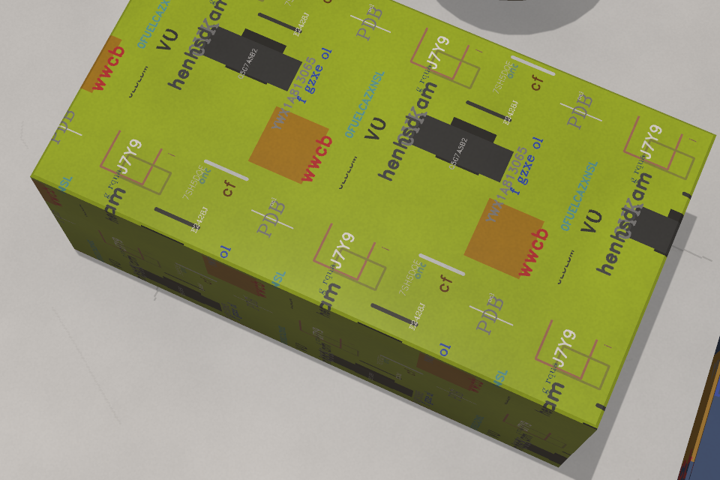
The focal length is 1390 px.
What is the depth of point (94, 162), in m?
0.362
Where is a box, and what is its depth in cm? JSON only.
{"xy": [382, 199], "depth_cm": 36.0}
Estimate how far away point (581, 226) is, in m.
0.359
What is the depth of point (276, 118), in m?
0.367
